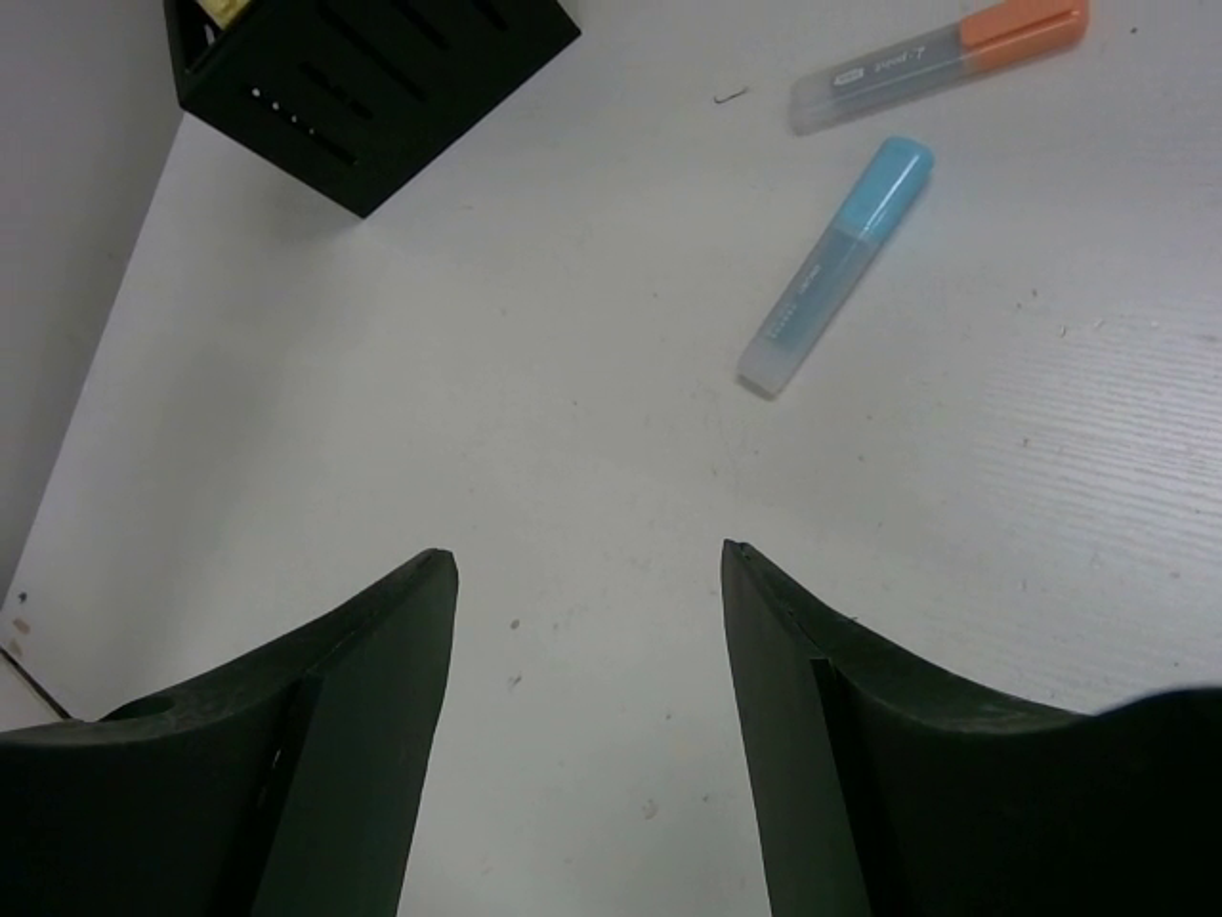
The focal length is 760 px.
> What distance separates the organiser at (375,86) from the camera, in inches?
Approx. 16.7 in
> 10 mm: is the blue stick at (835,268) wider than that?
Yes
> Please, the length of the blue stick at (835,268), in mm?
Approx. 119 mm
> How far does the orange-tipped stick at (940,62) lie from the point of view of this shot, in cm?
Approx. 31.5 cm
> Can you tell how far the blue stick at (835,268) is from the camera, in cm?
Approx. 31.6 cm
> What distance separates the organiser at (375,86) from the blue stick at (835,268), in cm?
Approx. 28.6 cm
